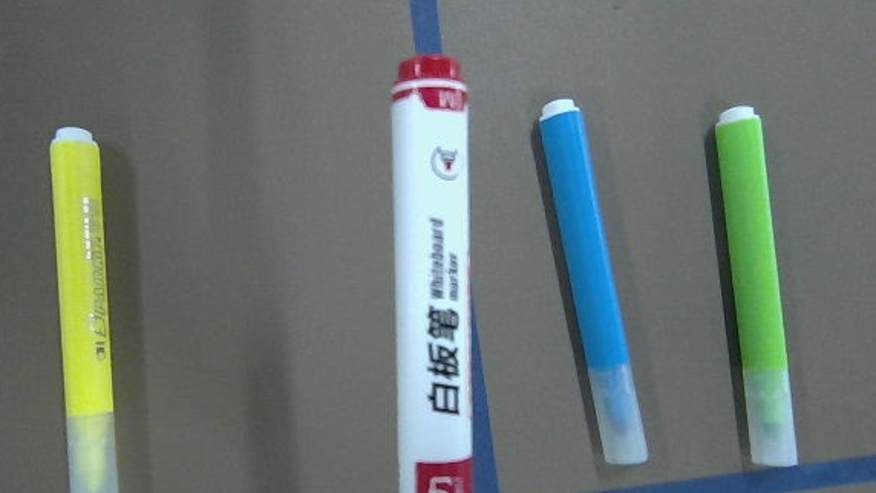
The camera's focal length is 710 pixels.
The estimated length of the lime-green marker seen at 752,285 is 5 inches.
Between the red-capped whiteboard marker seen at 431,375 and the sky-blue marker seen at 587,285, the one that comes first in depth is the red-capped whiteboard marker.
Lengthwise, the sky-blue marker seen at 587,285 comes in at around 5 inches.
